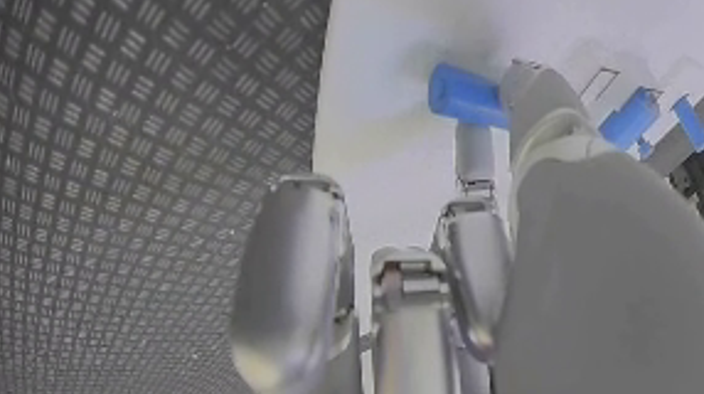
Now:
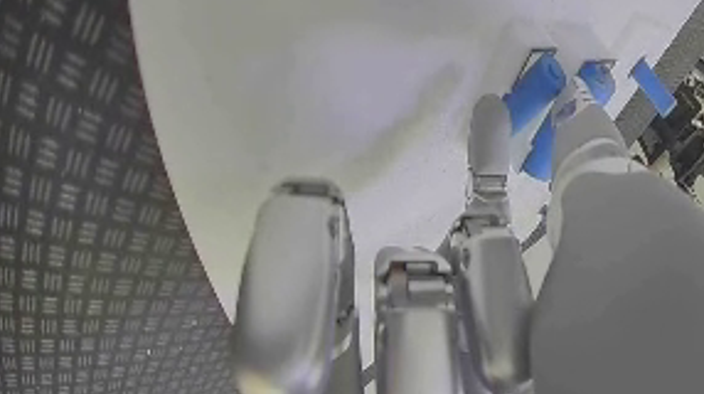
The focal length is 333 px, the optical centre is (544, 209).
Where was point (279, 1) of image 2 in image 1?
out of view
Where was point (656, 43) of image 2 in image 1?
[698, 84]
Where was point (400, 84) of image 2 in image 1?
[498, 69]
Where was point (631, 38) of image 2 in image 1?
[679, 75]
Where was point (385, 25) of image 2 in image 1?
[501, 21]
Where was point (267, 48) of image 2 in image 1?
[420, 12]
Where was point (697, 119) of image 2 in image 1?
out of view
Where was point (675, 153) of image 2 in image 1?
out of view
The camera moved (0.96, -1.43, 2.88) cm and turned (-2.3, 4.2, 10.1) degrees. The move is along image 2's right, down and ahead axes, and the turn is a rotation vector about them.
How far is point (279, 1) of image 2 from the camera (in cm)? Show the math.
In image 1: out of view, so can't triangulate
Depth by eye ≈ 5.0 cm
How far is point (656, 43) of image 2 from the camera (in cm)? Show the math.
In image 1: (698, 84)
Lens distortion: too large to triangulate
Depth by eye ≈ 27.4 cm
